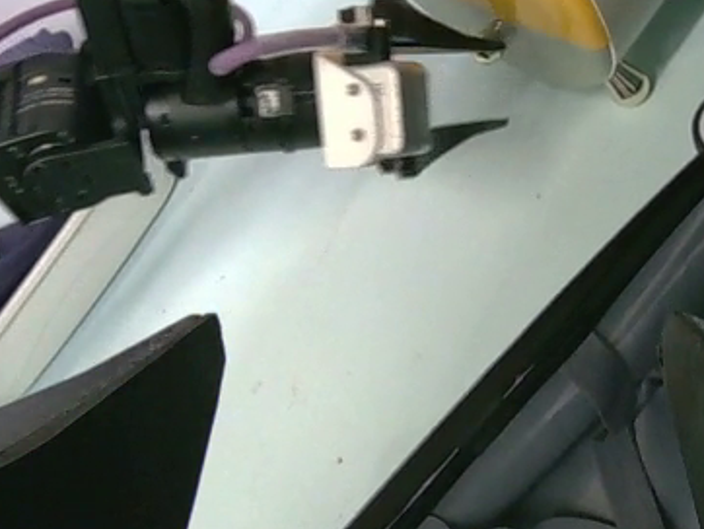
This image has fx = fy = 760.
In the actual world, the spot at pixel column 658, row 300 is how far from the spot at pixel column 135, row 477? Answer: 10.3 inches
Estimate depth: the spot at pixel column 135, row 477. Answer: 4.5 inches
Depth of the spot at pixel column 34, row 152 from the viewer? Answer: 15.4 inches
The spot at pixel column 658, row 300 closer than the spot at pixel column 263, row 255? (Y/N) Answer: Y
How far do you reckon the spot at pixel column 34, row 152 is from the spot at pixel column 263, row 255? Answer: 10.5 inches
